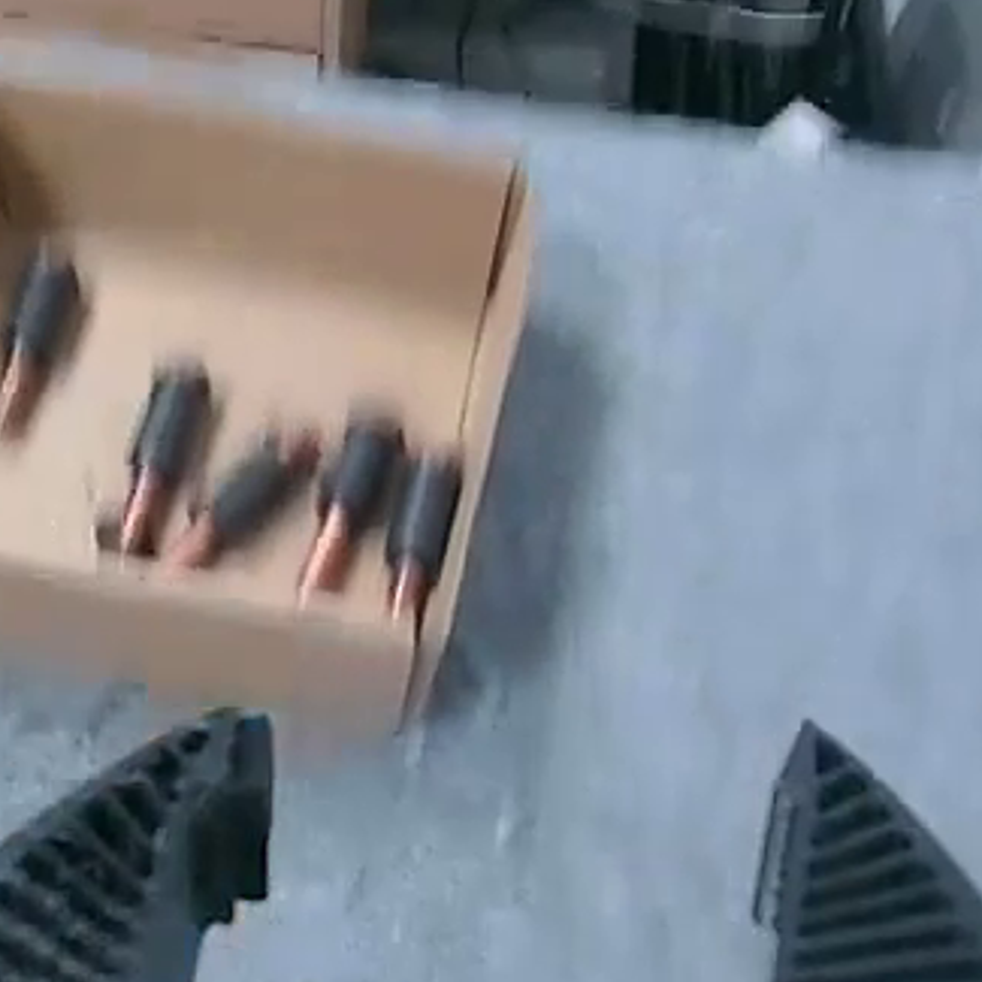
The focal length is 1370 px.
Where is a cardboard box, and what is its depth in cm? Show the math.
Location: (333, 267)
Edges: (65, 667), (195, 102)
Apparent size = √((195 - 65)² + (667 - 102)²) = 580 px
Real size ≈ 18.2 cm
Depth = focal length · real size / apparent size = 1370 · 18.2 / 580 = 43.0 cm
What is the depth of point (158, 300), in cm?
46.2
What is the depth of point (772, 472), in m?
0.438
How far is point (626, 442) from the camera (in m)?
0.443
